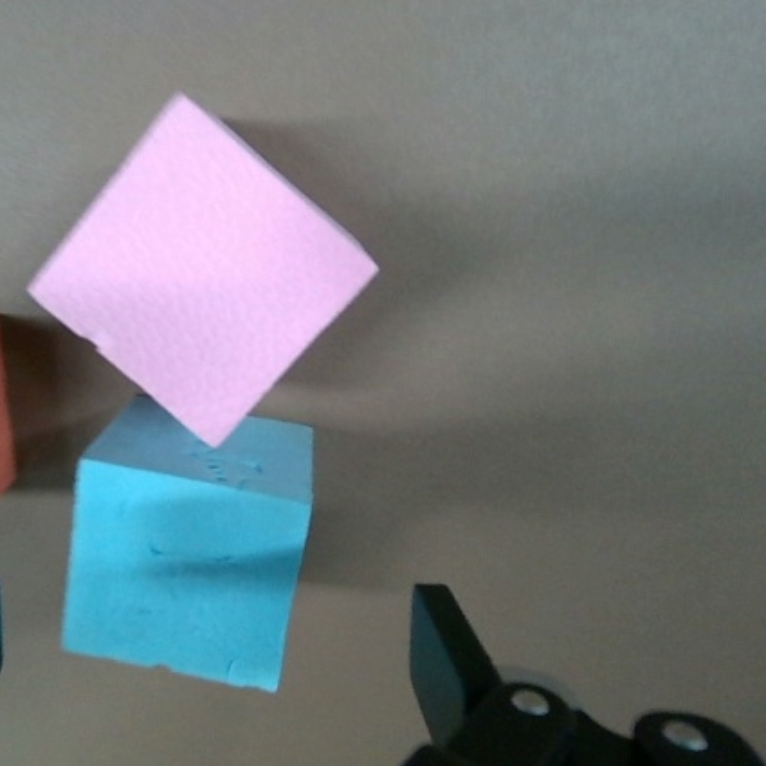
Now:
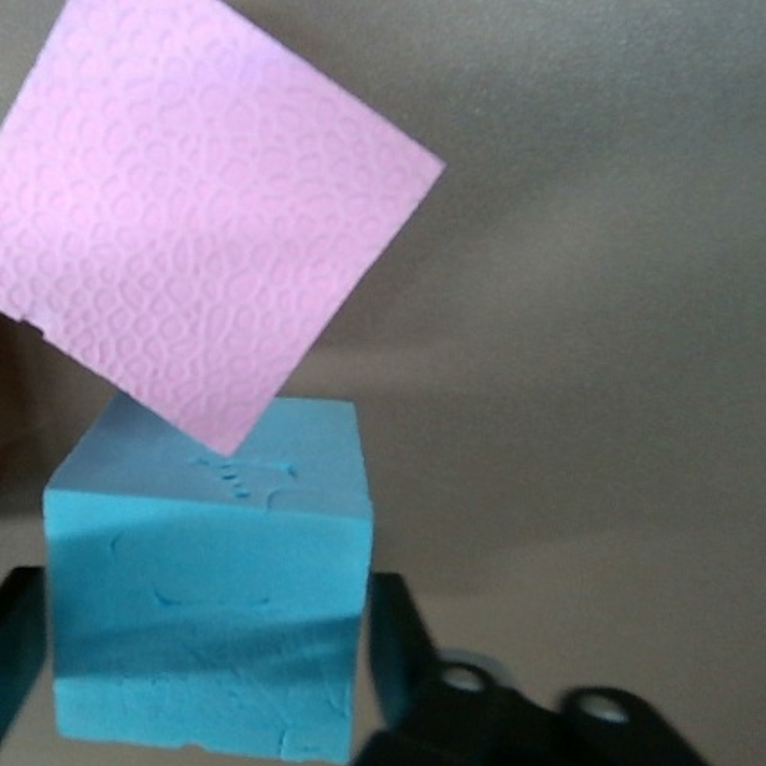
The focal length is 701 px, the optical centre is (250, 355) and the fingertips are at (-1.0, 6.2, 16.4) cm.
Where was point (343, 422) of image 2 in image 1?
[302, 439]
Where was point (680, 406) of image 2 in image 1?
[561, 457]
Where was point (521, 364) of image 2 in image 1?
[443, 411]
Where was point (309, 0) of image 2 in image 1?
[309, 128]
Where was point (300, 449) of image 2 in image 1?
[267, 454]
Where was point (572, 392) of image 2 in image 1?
[479, 436]
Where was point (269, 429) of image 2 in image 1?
[246, 438]
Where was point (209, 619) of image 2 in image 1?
[185, 568]
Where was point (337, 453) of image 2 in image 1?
[294, 459]
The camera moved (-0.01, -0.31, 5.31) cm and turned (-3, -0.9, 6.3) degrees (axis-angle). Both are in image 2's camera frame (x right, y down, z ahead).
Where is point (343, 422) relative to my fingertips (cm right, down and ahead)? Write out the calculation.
In image 1: (302, 439)
Lens distortion: small
Corrected for the turn = (302, 439) rotated by (3, 0.9, -6.3) degrees = (320, 395)
Parallax in y = 395 - 422 = -27 px
Pixels from centre = 395 - 355 = 40 px
Depth = (focal length × move down - pixels from centre × move ahead) / parallax = (701 × (-0.31) - 40 × 5.31) / (-27) = (-217.31 - 212.4) / (-27) = -429.71 / (-27) = 15.9 cm
Right of the camera = (x - centre x) × depth / focal length = (343 - 250) × 15.9 / 701 = 2.1 cm
Down from the camera = (y - centre y) × depth / focal length = (422 - 355) × 15.9 / 701 = 1.5 cm
From the fingertips = (right, down, depth) - fingertips = (2.1, 1.5, 15.9) - (-1.0, 6.2, 16.4) = (3.1, -4.7, -0.5) cm
Between the fingers? no
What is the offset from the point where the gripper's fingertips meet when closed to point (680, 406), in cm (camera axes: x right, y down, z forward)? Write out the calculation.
In image 1: (561, 457)
Lens distortion: small
Corrected for the turn = (561, 457) rotated by (3, 0.9, -6.3) degrees = (580, 385)
Parallax in x = 580 - 680 = -100 px
Pixels from centre = 580 - 250 = 330 px
Depth = (focal length × move right - pixels from centre × move ahead) / parallax = (701 × (-0.01) - 330 × 5.31) / (-100) = (-7.01 - 1752.3) / (-100) = -1759.31 / (-100) = 17.6 cm
Right of the camera = (x - centre x) × depth / focal length = (680 - 250) × 17.6 / 701 = 10.8 cm
Down from the camera = (y - centre y) × depth / focal length = (406 - 355) × 17.6 / 701 = 1.3 cm
From the fingertips = (right, down, depth) - fingertips = (10.8, 1.3, 17.6) - (-1.0, 6.2, 16.4) = (11.8, -4.9, 1.2) cm
Between the fingers? no
